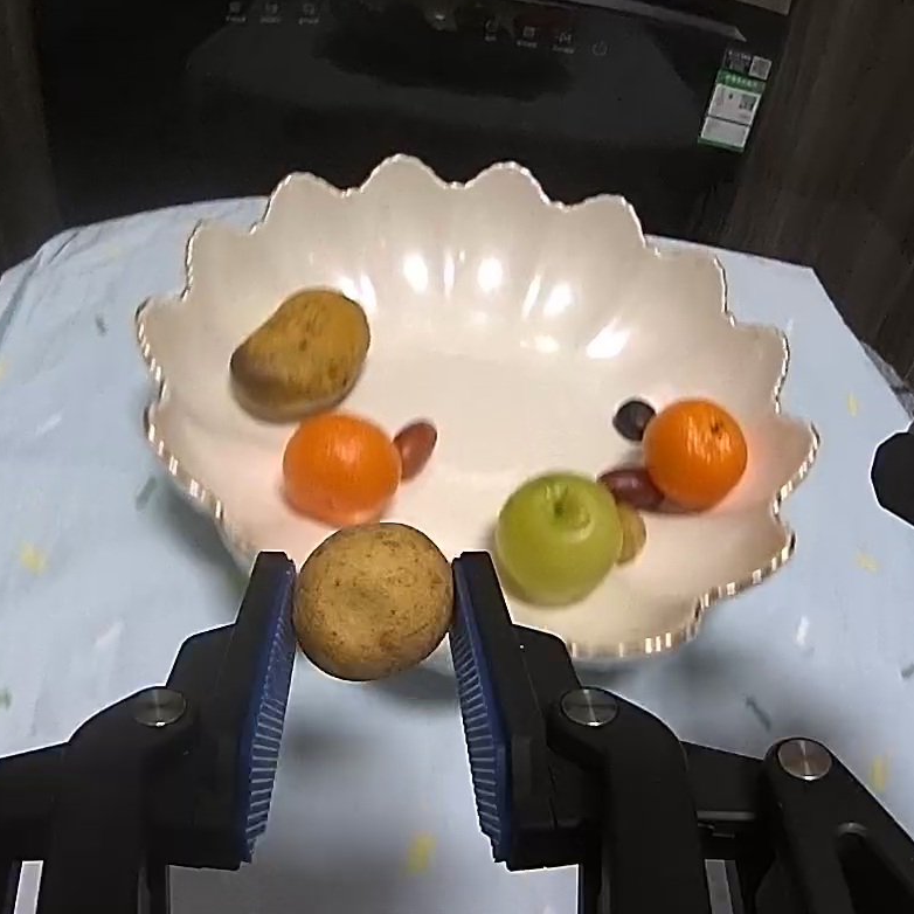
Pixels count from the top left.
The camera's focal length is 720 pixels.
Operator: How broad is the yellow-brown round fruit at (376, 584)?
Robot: 2.5 cm.
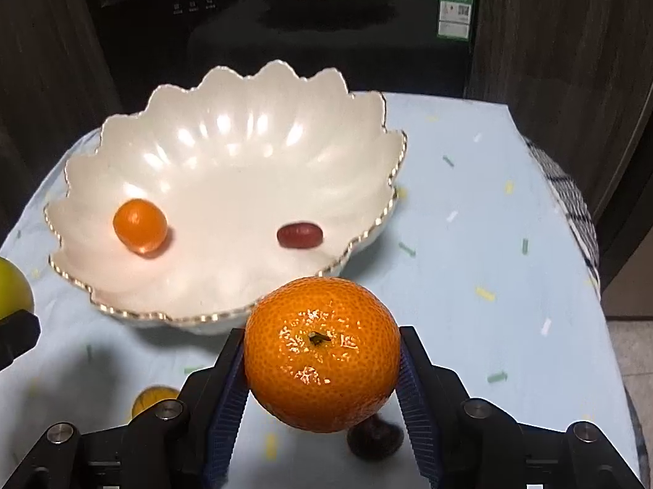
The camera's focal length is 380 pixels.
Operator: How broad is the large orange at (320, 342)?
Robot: 4.2 cm.
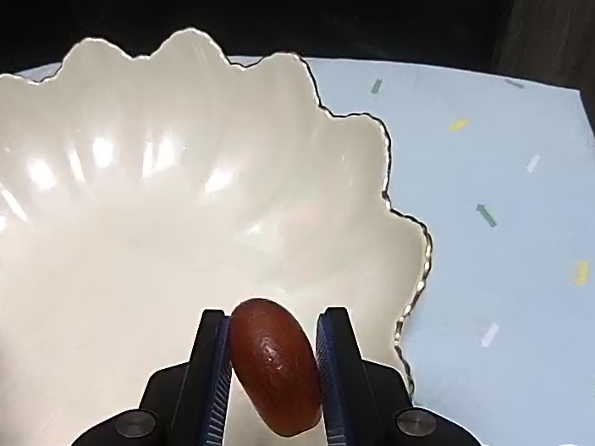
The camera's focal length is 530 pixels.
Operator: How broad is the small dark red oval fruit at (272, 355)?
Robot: 1.8 cm.
